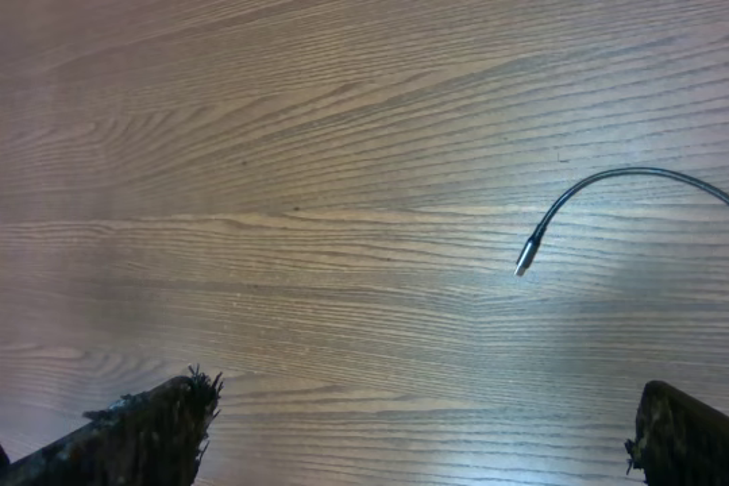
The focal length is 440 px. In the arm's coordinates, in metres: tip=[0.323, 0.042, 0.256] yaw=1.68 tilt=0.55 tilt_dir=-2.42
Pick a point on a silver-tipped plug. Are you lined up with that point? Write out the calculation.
Silver-tipped plug: pixel (531, 247)
Going straight down, the gripper lands at: (541, 290)
Error right in the picture: about -0.008 m
Error up in the picture: about 0.034 m
Picture right, in the arm's axes = (cos(yaw), sin(yaw)) = (cos(1.68), sin(1.68)) = (-0.109, 0.994)
Picture up, in the arm's axes = (-sin(yaw), cos(yaw)) = (-0.994, -0.109)
Move = error right * picture right + error up * picture up = -0.008 * (-0.109, 0.994) + 0.034 * (-0.994, -0.109) = (-0.033, -0.012) m
Target = tip + move = (0.323, 0.042) + (-0.033, -0.012) = (0.290, 0.030) m
Length of the move = sqrt((-0.033)^2 + (-0.012)^2) = 0.035 m
Lined up (within 0.02 m)? 0.035 >= 0.02, so no
